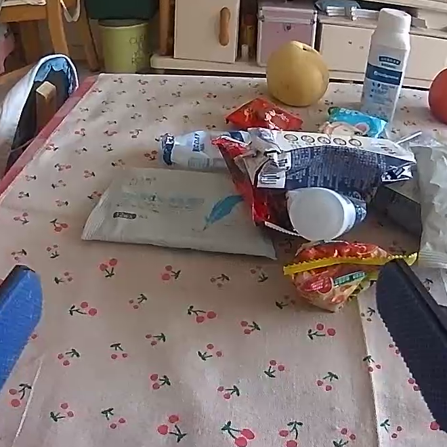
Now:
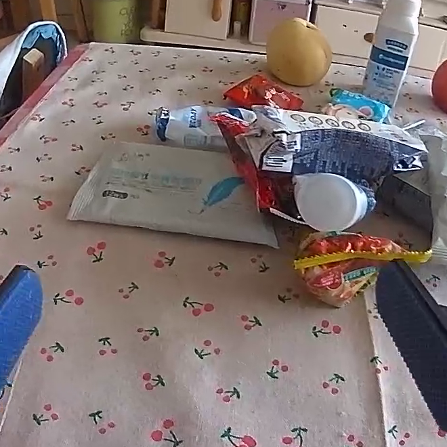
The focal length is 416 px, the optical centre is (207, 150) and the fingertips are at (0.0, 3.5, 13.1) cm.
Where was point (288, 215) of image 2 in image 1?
[283, 228]
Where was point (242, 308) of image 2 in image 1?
[243, 314]
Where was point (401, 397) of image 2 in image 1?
[393, 393]
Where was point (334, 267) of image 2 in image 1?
[322, 272]
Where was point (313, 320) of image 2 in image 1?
[308, 323]
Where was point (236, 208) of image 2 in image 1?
[236, 224]
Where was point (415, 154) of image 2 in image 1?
[403, 165]
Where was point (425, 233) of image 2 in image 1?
[416, 239]
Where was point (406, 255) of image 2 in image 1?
[396, 259]
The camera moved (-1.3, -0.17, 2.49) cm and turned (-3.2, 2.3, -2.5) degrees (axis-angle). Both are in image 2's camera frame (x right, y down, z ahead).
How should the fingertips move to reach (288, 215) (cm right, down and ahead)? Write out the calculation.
Same point in image 1: (283, 228)
Lens distortion: small
Corrected for the turn = (283, 228) rotated by (3.2, -2.3, 2.5) degrees = (262, 207)
Shift in x = 262 - 288 = -26 px
Pixels from centre = 262 - 207 = 55 px
Depth = (focal length * move right - pixels from centre * move ahead) / shift = (416 * (-1.3) - 55 * 2.49) / (-26) = (-540.8 - 136.95) / (-26) = -677.75 / (-26) = 26.1 cm
Right of the camera = (x - centre x) * depth / focal length = (288 - 207) * 26.1 / 416 = 5.1 cm
Down from the camera = (y - centre y) * depth / focal length = (215 - 150) * 26.1 / 416 = 4.1 cm
Offset = (right, down, depth) - fingertips = (5.1, 4.1, 26.1) - (0.0, 3.5, 13.1) = (5.1, 0.6, 13.0) cm
Between the fingers? no
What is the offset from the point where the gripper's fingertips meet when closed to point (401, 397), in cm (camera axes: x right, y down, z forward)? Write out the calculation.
Same point in image 1: (393, 393)
Lens distortion: too large to triangulate
Estimated depth ~ 18.5 cm
Right of the camera ~ 10.9 cm
Down from the camera ~ 13.8 cm
Offset = (right, down, depth) - fingertips = (10.9, 13.8, 18.5) - (0.0, 3.5, 13.1) = (10.9, 10.3, 5.4) cm
Between the fingers? no
